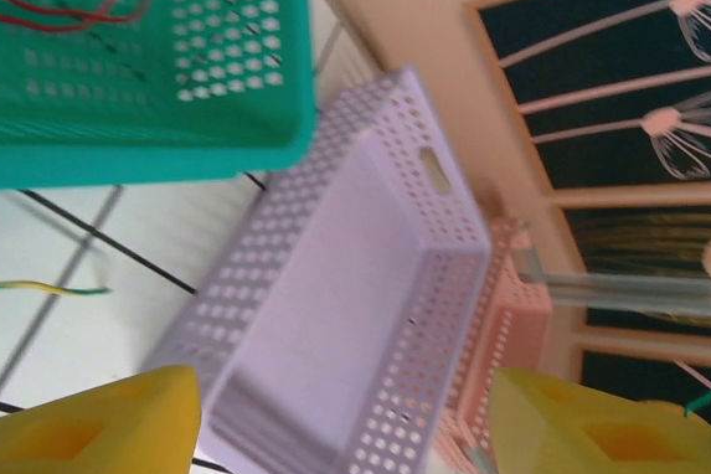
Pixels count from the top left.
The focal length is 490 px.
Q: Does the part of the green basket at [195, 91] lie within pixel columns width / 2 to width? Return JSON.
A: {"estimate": "no"}
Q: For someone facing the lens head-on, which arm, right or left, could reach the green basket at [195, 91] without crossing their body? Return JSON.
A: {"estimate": "right"}
